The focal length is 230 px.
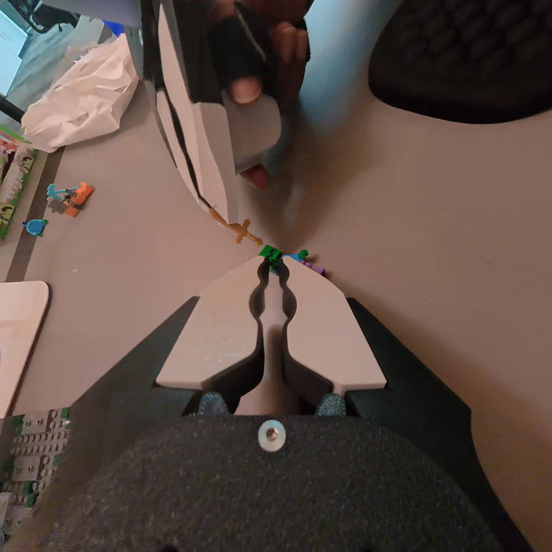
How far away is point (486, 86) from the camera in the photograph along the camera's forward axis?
0.415ft

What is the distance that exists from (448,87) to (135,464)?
0.704 feet

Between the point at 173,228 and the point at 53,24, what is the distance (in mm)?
3715

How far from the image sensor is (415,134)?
0.494 feet

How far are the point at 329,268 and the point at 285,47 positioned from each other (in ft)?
0.441

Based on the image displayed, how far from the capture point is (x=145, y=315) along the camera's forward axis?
7.66 inches

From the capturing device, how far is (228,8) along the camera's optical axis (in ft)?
0.331

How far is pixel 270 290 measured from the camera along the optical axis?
158mm

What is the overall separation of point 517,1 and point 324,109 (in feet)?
0.371

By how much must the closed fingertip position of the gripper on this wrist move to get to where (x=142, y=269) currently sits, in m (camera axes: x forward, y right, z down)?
(0.070, -0.122, 0.003)

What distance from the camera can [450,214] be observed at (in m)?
0.129

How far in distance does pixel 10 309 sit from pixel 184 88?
0.346 metres

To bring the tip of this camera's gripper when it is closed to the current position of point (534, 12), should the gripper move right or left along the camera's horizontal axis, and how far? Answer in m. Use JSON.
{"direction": "right", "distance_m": 0.140}

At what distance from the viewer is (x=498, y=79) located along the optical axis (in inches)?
4.88

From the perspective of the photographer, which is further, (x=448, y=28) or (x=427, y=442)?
(x=448, y=28)

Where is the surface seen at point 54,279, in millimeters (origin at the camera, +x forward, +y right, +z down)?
(266, -254, 4)

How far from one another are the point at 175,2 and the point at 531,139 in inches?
7.16

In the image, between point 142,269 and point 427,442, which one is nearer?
point 427,442

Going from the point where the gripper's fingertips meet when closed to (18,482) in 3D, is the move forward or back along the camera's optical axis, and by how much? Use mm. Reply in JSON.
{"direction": "forward", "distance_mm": 42}

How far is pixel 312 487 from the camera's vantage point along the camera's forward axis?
4.2cm

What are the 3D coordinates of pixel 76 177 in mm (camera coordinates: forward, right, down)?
(321, -276, -137)

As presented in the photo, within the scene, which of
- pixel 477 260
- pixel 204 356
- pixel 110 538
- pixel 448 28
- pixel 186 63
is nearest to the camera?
pixel 110 538

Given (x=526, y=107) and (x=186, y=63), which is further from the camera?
(x=526, y=107)

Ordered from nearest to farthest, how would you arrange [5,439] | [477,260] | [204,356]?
[204,356] < [477,260] < [5,439]

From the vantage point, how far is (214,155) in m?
0.111

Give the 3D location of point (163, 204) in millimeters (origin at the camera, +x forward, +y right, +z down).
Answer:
(229, -111, -71)

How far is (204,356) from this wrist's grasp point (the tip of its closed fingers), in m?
0.083
